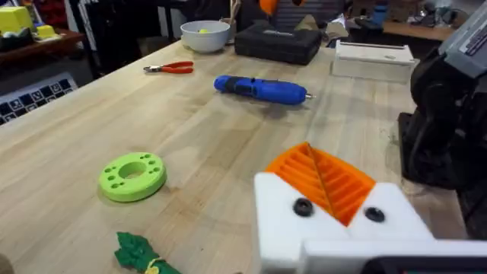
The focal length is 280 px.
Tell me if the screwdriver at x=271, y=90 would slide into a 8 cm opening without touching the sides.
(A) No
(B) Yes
(B) Yes

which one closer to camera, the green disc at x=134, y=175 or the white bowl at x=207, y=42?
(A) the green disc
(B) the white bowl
(A) the green disc

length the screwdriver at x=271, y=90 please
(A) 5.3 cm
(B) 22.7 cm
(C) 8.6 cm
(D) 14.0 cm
(B) 22.7 cm

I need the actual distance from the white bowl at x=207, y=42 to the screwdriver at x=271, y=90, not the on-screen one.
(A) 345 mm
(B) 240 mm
(A) 345 mm

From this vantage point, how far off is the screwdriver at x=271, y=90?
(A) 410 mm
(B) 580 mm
(B) 580 mm

